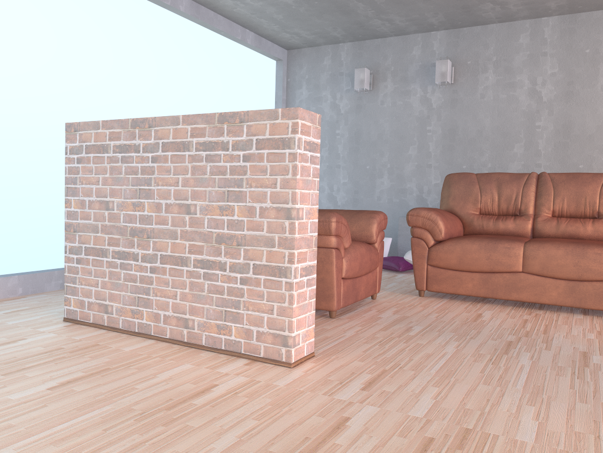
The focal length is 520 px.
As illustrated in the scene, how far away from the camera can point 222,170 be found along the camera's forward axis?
7.46 feet

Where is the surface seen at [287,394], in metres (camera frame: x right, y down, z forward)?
(-0.05, 0.59, 1.84)

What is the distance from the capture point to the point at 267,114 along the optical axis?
84.9 inches

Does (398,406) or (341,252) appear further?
(341,252)

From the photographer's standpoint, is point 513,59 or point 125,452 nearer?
point 125,452

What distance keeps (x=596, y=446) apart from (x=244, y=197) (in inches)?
59.7

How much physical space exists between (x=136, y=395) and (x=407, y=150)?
4404 mm

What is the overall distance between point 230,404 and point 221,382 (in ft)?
0.71

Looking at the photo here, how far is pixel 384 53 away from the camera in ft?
18.7

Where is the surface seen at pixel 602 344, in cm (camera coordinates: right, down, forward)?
(153, 60, 266)

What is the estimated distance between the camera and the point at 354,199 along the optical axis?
5.92 meters

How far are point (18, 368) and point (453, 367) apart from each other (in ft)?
5.75

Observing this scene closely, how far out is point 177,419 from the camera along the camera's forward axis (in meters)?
1.62

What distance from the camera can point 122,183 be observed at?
2.57 metres

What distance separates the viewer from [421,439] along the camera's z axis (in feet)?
5.01

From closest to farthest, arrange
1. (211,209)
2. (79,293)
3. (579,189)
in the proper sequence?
(211,209)
(79,293)
(579,189)

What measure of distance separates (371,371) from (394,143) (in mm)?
3929

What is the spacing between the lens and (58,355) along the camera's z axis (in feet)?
7.27

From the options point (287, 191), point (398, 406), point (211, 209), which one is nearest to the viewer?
point (398, 406)

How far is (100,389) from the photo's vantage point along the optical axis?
184 centimetres

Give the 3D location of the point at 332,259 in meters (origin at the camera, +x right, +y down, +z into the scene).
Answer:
(0.18, 0.19, 2.97)

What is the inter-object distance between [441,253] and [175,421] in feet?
8.39

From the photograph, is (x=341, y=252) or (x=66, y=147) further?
(x=341, y=252)
